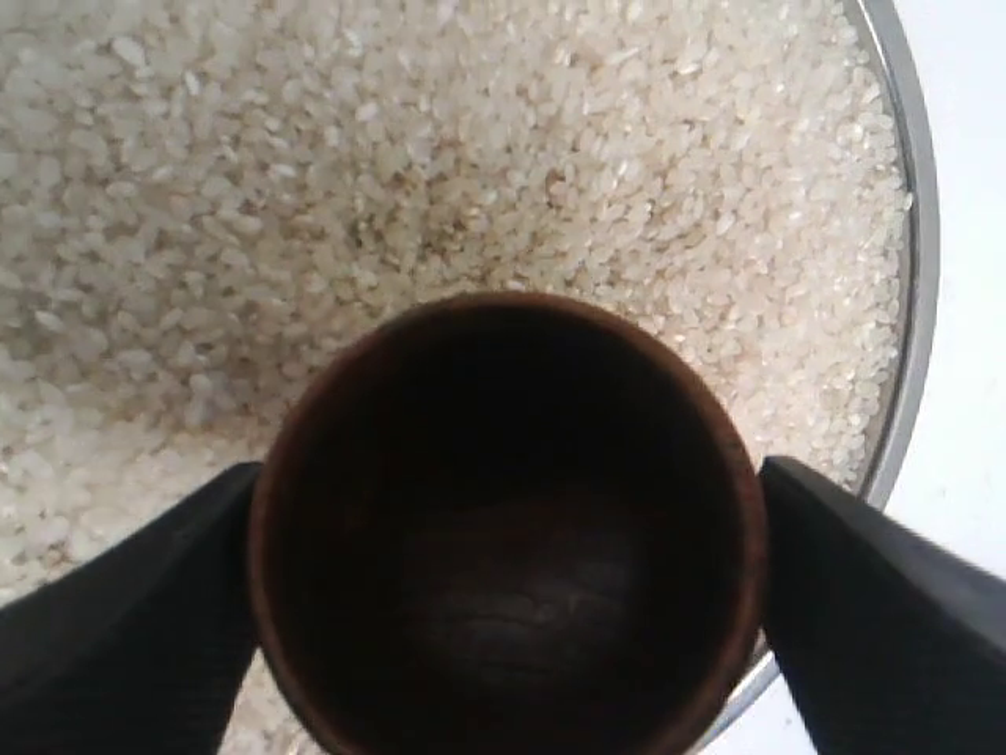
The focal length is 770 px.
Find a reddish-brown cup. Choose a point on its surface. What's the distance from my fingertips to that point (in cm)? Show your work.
Where the fingertips would meet: at (512, 563), depth ≈ 12.0 cm
Reddish-brown cup: at (508, 534), depth ≈ 14.9 cm
Ahead = object depth − fingertip depth = 14.9 − 12.0 = 2.9 cm
Right of the fingertips ≈ 0.0 cm
Down from the fingertips ≈ 0.3 cm
Straight-line distance = √(ahead² + right² + down²) = √(2.9² + 0.0² + 0.3²) = 2.9 cm
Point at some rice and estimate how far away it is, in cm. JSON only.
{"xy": [239, 180], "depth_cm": 13.4}
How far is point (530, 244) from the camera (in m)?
0.164
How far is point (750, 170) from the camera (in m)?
0.163
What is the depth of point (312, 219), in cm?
14.5
